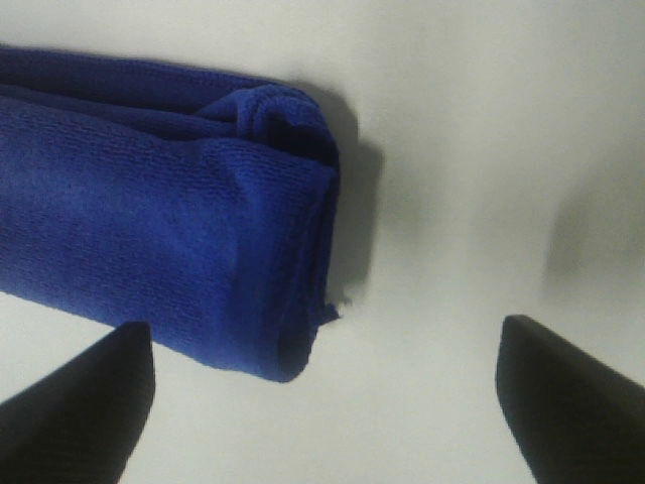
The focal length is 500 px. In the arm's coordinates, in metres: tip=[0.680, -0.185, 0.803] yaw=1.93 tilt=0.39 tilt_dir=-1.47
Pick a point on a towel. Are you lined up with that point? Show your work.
Towel: at (152, 232)
Where the gripper would land: (378, 279)
Gap right in the picture ~ -0.061 m
Gap up in the picture ~ 0.019 m
Picture right, in the arm's axes = (cos(yaw), sin(yaw)) = (cos(1.93), sin(1.93)) = (-0.352, 0.936)
Picture up, in the arm's axes = (-sin(yaw), cos(yaw)) = (-0.936, -0.352)
Move = gap right * picture right + gap up * picture up = -0.061 * (-0.352, 0.936) + 0.019 * (-0.936, -0.352) = (0.004, -0.064) m
Goal = tip + move = (0.680, -0.185) + (0.004, -0.064) = (0.684, -0.249) m
Distance to move = sqrt(0.004**2 + (-0.064)**2) = 0.064 m
Lined up (within 0.02 m)? 0.064 >= 0.02, so no
